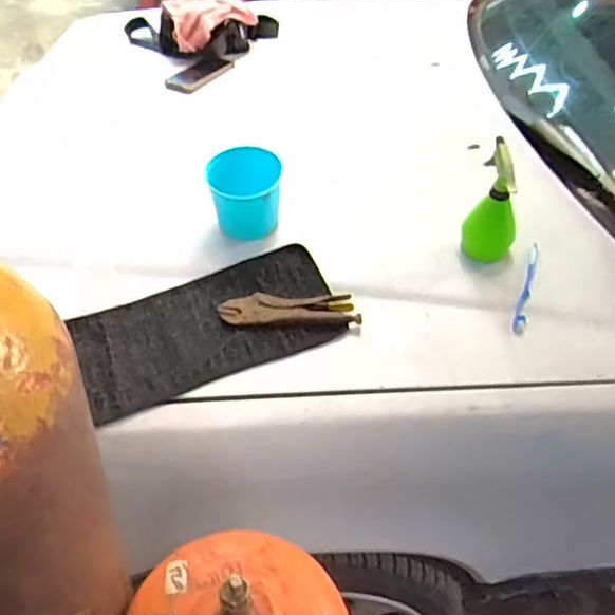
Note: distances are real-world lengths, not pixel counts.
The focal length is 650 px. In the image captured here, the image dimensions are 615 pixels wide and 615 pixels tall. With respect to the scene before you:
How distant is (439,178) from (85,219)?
0.606 m

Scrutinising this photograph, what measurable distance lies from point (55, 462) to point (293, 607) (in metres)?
0.349

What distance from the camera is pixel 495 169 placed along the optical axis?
0.944 m

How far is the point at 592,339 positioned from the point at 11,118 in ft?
3.844

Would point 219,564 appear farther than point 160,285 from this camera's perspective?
No

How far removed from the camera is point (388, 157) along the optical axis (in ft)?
3.483

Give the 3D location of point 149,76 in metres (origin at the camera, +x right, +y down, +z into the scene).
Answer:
(-0.344, -0.503, 1.413)

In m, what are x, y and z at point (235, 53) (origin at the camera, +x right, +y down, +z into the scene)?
(-0.162, -0.568, 1.450)

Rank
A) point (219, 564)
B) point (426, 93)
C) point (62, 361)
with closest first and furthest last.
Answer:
point (62, 361), point (219, 564), point (426, 93)

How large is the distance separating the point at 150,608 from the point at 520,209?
0.785 m

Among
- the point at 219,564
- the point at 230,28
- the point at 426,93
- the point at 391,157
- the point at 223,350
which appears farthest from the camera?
the point at 230,28

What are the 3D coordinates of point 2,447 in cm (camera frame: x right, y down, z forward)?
(-18.6, 8.5, 39.5)

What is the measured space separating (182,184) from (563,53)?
85.3 centimetres

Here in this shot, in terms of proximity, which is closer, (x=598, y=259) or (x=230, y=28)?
(x=598, y=259)

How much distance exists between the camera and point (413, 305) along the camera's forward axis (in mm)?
987

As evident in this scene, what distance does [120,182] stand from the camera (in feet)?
3.878

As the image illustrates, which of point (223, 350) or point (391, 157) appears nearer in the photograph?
point (223, 350)

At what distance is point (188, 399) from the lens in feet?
3.011

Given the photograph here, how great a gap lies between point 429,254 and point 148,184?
517 millimetres

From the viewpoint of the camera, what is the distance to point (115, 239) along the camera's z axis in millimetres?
1081

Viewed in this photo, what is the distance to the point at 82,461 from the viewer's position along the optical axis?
496mm

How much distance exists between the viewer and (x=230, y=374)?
0.929m

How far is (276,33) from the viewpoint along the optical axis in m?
1.514
